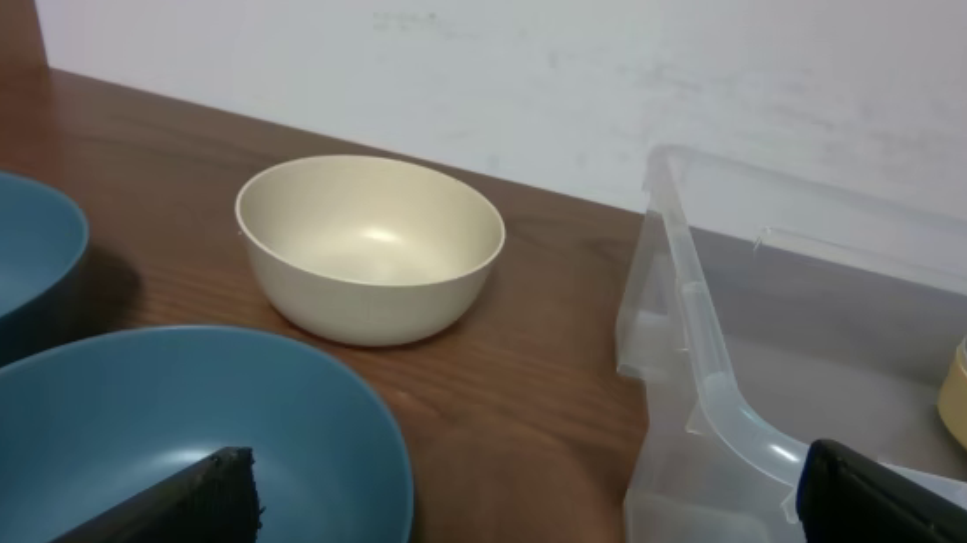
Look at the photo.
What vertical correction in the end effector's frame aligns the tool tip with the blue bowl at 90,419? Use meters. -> 0.090 down
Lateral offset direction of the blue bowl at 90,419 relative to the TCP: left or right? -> left
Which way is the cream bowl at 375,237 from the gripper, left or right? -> left
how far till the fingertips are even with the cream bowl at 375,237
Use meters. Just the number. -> 0.335
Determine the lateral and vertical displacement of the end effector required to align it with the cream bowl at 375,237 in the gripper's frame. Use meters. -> 0.109 left, 0.096 down
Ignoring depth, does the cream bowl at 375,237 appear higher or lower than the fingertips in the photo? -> higher
